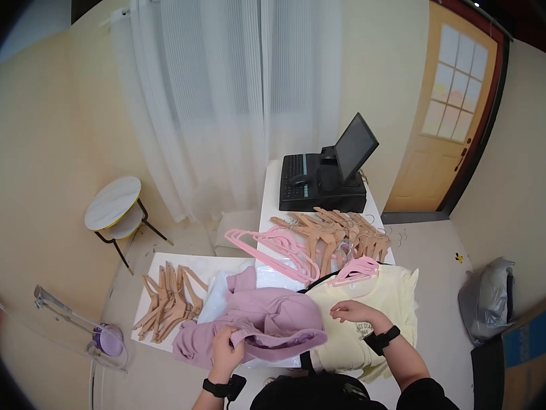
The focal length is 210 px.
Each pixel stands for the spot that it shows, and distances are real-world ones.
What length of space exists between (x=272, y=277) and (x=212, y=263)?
33.0 cm

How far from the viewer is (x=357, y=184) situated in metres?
0.92

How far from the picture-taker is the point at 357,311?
432 millimetres

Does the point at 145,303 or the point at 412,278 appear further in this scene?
the point at 145,303

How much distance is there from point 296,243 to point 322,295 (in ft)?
0.79

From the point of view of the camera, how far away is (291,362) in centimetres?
54.4

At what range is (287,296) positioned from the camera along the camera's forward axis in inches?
25.93

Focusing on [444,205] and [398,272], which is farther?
[444,205]

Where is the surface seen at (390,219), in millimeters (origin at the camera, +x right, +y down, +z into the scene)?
(1131, 143, 1795)

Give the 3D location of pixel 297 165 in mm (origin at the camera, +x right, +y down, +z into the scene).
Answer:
(132, -210, 1105)

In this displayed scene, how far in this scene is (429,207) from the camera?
1667mm

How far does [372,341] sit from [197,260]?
2.711 ft

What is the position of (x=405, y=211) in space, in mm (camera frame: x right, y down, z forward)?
(1273, 67, 1730)

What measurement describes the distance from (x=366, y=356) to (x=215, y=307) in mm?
582

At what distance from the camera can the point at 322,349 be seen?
0.53m

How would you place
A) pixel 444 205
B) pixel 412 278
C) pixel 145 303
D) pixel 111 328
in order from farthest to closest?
pixel 444 205
pixel 111 328
pixel 145 303
pixel 412 278

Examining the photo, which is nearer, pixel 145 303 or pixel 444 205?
pixel 145 303

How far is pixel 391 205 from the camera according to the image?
166.5 centimetres

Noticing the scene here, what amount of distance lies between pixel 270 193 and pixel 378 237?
57.5 cm

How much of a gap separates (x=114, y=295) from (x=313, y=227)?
71.82 inches

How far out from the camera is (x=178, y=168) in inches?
50.67

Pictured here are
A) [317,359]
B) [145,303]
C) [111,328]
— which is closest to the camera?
[317,359]

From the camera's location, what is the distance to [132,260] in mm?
1534
